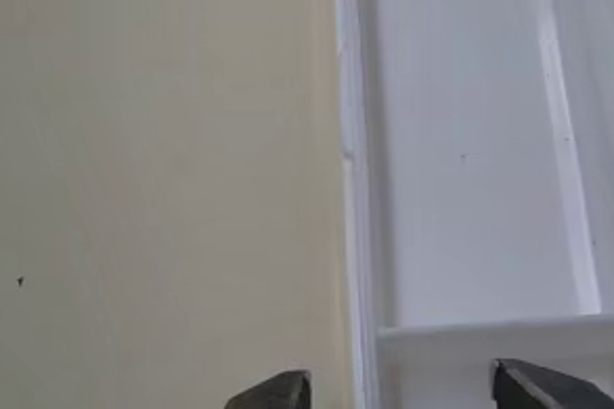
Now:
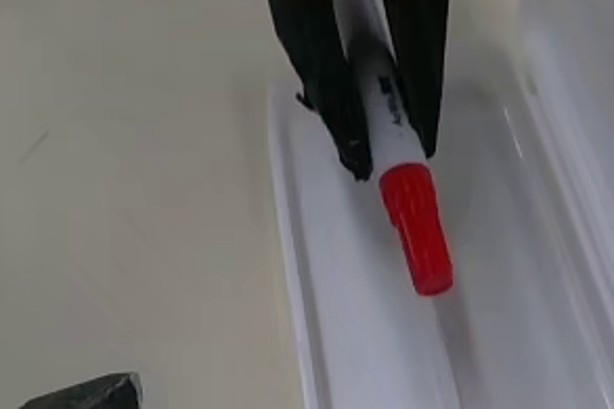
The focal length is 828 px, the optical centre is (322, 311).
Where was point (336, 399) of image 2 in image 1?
[405, 258]
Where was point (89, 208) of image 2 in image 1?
out of view
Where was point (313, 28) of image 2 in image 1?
out of view
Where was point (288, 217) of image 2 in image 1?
out of view
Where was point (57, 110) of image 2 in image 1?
out of view
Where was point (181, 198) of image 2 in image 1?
out of view
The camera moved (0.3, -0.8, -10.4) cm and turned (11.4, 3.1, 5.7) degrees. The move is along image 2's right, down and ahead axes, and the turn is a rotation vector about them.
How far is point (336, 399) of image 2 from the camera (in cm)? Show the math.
Same point in image 1: (405, 258)
Lens distortion: small
Without the rotation = (405, 258) rotated by (-11.4, -3.1, -5.7) degrees = (363, 417)
Disparity in x = 363 - 336 = 27 px
Pixels from centre = 363 - 322 = 41 px
Depth = (focal length * move right - pixels from centre * move ahead) / disparity = (828 * 0.3 - 41 * (-10.4)) / 27 = (248.4 - (-426.4)) / 27 = 674.8 / 27 = 25.0 cm
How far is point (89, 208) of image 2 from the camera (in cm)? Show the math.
Same point in image 1: out of view, so can't triangulate
Estimated depth: about 28.8 cm
